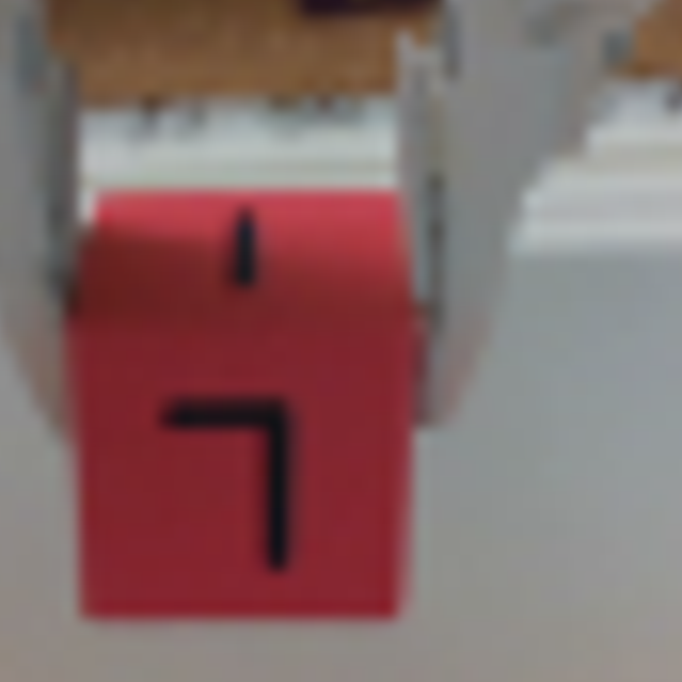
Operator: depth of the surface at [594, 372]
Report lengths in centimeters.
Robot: 37.8 cm
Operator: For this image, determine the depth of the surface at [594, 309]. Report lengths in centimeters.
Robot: 36.4 cm
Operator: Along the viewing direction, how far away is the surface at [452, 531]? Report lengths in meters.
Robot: 0.420 m
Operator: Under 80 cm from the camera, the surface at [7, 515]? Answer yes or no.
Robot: yes
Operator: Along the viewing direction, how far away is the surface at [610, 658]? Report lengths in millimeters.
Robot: 451 mm
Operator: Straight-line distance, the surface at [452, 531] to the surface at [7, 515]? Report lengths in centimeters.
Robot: 11.2 cm
